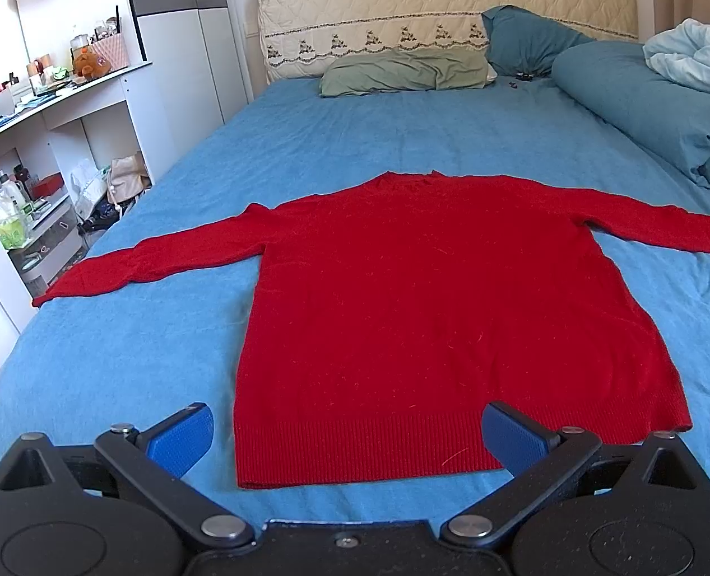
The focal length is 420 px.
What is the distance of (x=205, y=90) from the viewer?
4.866 ft

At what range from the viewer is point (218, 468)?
1.103 ft

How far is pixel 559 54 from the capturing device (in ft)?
3.929

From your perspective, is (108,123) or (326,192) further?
(108,123)

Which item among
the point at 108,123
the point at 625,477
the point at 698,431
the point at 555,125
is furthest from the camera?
the point at 108,123

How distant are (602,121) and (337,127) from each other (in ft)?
2.392

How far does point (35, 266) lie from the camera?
0.978 m

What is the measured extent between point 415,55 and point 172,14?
36.44 inches

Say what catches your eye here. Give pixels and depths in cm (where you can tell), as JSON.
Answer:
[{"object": "rolled blue duvet", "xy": [688, 113]}, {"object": "red long-sleeved sweater", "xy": [436, 309], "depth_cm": 45.1}, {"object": "blue bed sheet", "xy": [352, 147], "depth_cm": 89.7}, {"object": "padded headboard", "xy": [442, 7], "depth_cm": 147.8}]

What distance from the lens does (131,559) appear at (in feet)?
0.148

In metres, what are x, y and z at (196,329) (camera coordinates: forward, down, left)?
(0.468, 0.048, 0.189)

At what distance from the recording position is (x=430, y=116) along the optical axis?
3.455 feet

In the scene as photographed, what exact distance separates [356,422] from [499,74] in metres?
1.586

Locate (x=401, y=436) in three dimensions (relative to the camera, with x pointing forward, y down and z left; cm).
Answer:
(34.1, 12.8, -4.1)

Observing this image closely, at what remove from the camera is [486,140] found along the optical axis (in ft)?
2.818

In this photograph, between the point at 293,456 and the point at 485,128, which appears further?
the point at 485,128

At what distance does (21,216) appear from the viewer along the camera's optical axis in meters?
0.913

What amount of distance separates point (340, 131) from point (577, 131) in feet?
1.967
